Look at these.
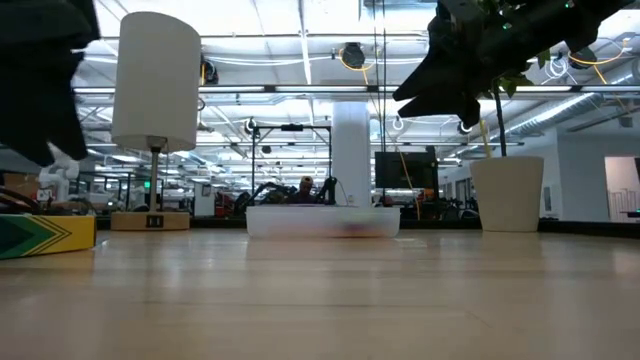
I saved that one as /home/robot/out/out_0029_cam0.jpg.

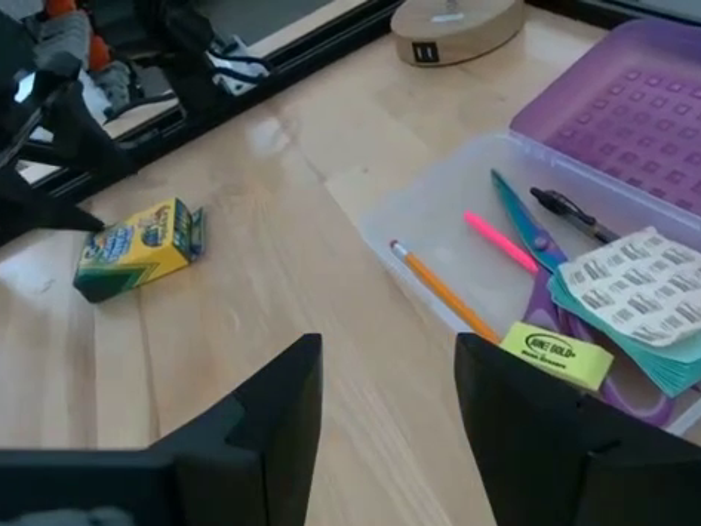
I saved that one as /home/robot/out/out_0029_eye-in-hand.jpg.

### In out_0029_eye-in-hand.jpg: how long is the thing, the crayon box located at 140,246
12.0 cm

